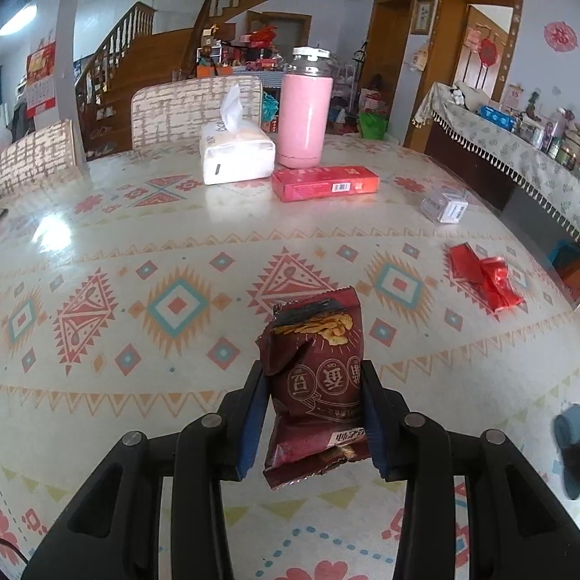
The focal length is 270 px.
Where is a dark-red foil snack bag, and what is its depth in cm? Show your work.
Position in the image: (311, 343)
Opposite edges: (270, 390), (359, 385)
Size in pixels = √((359 − 270)² + (390 − 385)²) = 89 px
Physical size ≈ 3.4 cm
Distance = focal length × physical size ÷ size in pixels = 270 × 3.4 ÷ 89 = 10.3 cm
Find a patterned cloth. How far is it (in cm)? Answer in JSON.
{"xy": [118, 300], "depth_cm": 18.7}
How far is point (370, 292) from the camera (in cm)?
22.6
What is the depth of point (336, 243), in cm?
26.3
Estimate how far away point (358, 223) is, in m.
0.293
